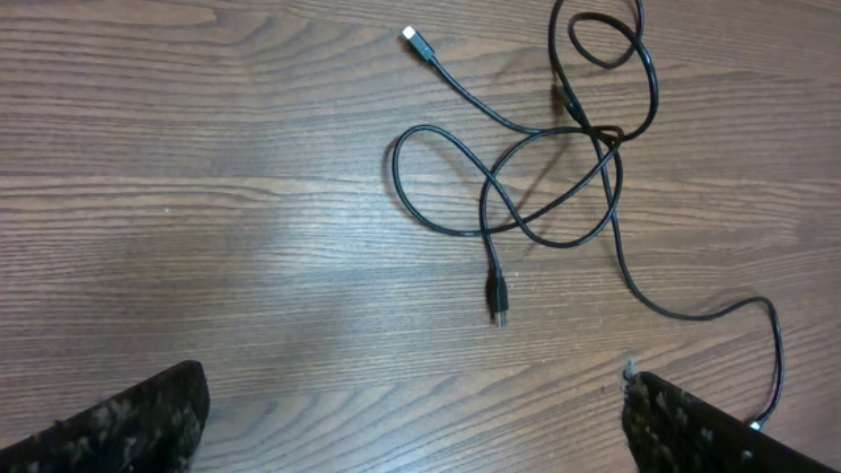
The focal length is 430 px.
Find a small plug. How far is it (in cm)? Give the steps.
Position in the image: (422, 47)
Edges: (404, 28), (430, 58)
Span in the image = sqrt((430 - 404)^2 + (58 - 28)^2) = 40 px
True span: about 3.1 cm
Depth = focal length * true span / span in the image = 430 * 3.1 / 40 = 33.3 cm
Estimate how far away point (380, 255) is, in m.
0.335
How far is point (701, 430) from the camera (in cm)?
7.1
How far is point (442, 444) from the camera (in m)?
0.344
